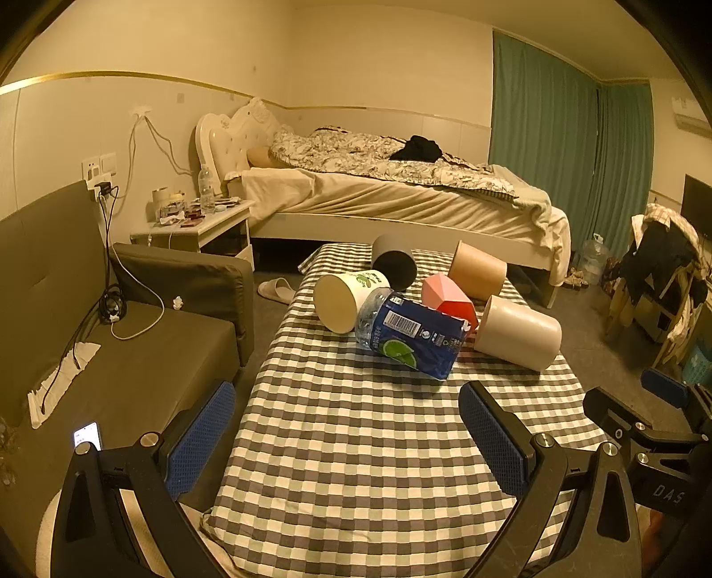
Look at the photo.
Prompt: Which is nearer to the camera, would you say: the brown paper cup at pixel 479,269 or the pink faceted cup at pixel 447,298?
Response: the pink faceted cup

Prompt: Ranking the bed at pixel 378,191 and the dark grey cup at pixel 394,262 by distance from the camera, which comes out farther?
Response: the bed

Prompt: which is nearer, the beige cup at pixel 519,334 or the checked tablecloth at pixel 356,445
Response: the checked tablecloth

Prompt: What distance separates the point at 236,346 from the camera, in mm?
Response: 721mm

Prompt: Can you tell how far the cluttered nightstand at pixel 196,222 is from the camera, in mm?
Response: 873mm

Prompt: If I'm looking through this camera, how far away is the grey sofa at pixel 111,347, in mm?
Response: 521mm

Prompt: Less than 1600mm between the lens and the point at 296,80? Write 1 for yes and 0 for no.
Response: 0

